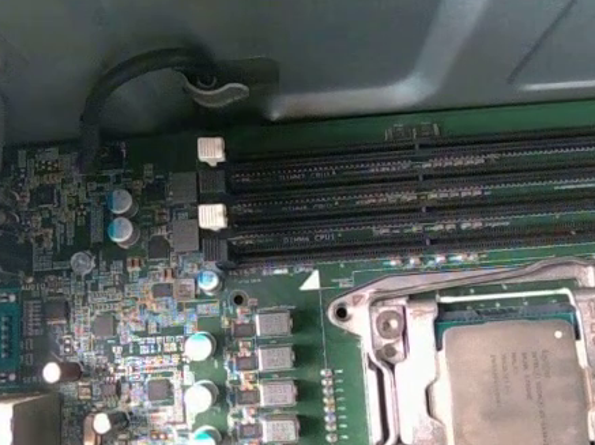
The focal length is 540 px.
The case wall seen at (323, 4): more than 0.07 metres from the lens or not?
yes
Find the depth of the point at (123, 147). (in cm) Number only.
17.9
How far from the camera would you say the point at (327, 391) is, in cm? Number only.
16.1
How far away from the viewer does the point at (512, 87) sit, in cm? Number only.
17.2
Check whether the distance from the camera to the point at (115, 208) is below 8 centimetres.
no
